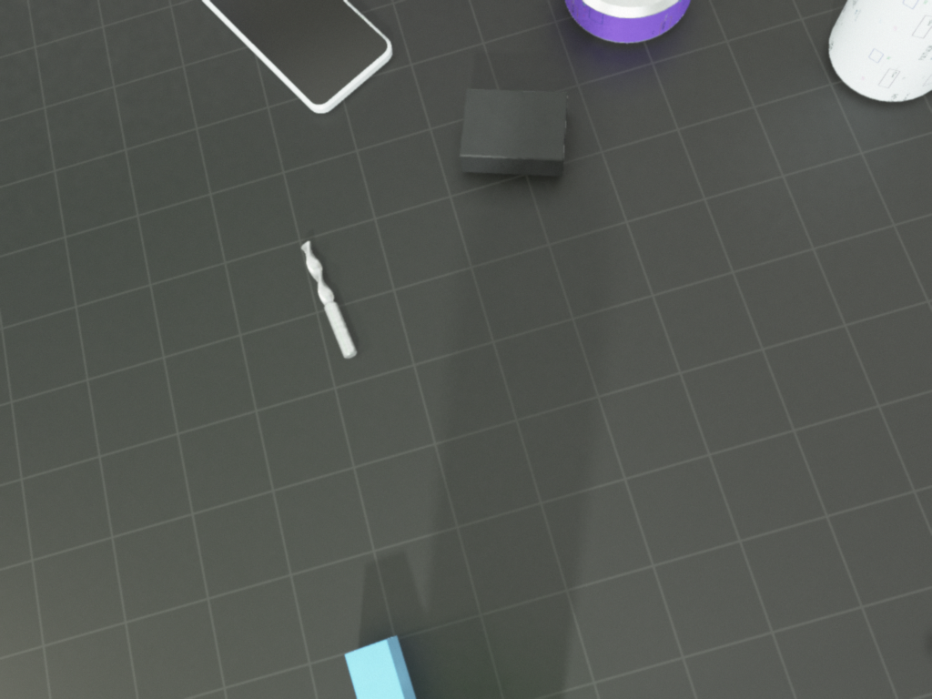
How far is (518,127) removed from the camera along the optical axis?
0.54 meters

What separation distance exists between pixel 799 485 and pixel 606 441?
4.36 inches

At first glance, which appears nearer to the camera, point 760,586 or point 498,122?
point 760,586

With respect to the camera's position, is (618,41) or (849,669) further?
(618,41)

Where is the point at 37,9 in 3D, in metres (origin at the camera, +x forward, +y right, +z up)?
(0.619, -0.309, 0.245)

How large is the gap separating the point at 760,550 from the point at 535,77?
328 millimetres

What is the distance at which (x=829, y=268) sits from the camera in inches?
20.39

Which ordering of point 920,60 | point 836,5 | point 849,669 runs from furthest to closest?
point 836,5 > point 920,60 > point 849,669

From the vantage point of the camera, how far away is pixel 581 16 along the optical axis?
561 millimetres

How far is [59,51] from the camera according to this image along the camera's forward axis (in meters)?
0.61

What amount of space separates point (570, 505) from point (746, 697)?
13.8 cm

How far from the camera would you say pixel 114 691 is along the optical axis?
0.49 metres

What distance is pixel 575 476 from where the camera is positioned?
500 mm

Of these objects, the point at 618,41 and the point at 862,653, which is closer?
the point at 862,653

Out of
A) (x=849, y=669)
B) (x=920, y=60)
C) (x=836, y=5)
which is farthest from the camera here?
(x=836, y=5)

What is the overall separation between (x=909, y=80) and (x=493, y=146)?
0.25 metres

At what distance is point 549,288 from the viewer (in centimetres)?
53.1

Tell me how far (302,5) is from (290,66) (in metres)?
0.05

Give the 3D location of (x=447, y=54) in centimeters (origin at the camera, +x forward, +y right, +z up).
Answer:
(57.9, -1.3, 19.9)

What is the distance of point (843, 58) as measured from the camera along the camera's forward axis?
0.53 m

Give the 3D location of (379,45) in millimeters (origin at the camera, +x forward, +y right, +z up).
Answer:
(576, -58, 204)

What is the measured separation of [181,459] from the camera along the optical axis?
52.5cm

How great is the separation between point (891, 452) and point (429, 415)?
26.7cm
